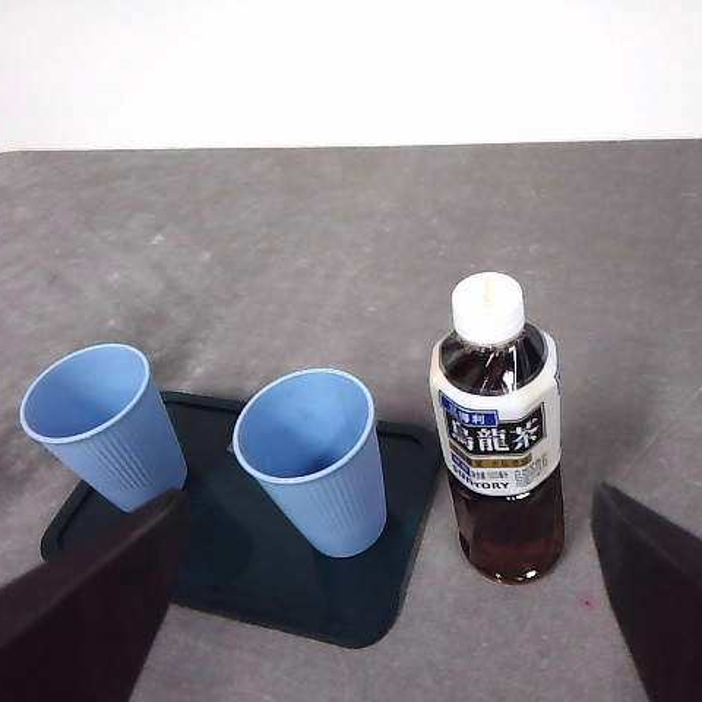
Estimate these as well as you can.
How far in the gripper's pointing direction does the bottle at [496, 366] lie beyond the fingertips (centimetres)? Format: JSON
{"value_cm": 15.9}
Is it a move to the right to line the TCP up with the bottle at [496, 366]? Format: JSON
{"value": true}
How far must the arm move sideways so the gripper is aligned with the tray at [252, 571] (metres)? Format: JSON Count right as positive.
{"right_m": -0.089}
